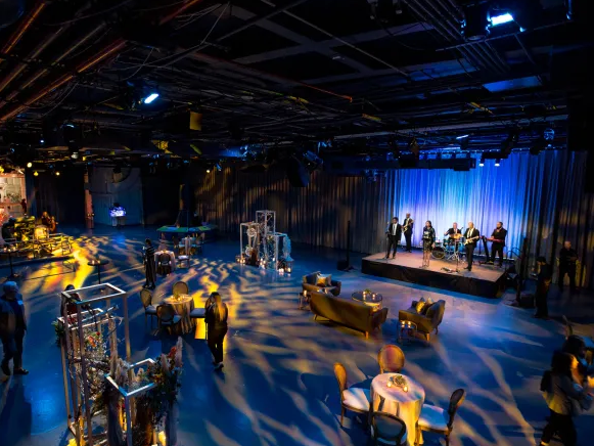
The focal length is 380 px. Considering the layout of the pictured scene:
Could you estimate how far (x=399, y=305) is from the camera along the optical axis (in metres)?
9.50

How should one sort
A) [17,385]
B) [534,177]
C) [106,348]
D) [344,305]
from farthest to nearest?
[534,177], [344,305], [17,385], [106,348]

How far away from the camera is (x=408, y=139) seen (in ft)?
36.7

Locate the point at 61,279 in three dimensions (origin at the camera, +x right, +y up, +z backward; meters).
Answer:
(-7.02, -1.70, -10.96)

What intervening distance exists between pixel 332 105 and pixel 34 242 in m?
12.7

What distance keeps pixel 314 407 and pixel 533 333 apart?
5.32 meters

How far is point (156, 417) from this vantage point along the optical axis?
11.9 feet

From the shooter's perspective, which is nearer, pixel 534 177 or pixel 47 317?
pixel 47 317

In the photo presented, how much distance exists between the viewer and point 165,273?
11.8 m

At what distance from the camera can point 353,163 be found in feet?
40.7

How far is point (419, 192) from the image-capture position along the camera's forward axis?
15343mm

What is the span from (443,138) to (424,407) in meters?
8.71

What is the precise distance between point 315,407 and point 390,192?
39.0 feet

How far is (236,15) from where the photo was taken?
12.4ft

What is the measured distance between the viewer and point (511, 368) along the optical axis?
252 inches

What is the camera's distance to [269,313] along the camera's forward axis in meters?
8.60

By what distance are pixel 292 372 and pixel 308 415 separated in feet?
3.64

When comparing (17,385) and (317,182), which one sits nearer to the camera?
(17,385)

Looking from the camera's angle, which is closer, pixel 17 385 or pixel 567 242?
pixel 17 385

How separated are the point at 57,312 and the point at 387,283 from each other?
8.74m

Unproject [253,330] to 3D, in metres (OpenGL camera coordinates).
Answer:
(-0.90, -2.18, -7.60)

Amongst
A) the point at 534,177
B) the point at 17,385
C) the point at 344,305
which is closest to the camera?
the point at 17,385

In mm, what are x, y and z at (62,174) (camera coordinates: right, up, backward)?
(-15768, 3253, -24959)
